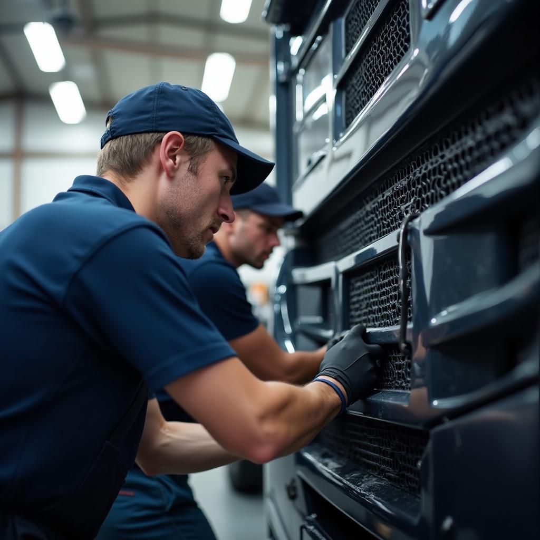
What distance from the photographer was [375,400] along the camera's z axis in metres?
1.12

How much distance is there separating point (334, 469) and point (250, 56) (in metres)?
9.61

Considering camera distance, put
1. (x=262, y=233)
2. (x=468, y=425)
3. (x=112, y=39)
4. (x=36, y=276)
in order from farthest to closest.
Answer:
(x=112, y=39) → (x=262, y=233) → (x=36, y=276) → (x=468, y=425)

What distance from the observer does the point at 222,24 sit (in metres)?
9.83

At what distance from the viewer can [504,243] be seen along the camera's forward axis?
75cm

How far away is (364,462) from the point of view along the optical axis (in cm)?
131

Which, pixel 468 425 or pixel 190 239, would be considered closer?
pixel 468 425

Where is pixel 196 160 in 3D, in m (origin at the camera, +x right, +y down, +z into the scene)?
(-0.16, -0.23, 1.30)

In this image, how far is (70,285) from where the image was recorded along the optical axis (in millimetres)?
1010

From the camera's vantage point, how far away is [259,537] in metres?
3.37

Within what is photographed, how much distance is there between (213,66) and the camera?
1087 centimetres

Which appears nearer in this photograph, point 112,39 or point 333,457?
point 333,457

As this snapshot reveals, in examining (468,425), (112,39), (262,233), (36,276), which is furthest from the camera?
(112,39)

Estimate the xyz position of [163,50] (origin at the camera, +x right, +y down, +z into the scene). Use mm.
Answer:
(-1707, -3502, 9711)

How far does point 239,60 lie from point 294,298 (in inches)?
352

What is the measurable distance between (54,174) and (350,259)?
13.0 m

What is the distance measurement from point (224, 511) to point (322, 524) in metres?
2.70

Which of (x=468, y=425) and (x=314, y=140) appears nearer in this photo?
(x=468, y=425)

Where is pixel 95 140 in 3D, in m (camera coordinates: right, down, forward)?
(-3.87, -2.89, 13.49)

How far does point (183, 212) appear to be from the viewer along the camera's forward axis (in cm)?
132

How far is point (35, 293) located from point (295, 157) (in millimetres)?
1177

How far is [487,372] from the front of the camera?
0.78 metres

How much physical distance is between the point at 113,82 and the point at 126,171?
11906 millimetres
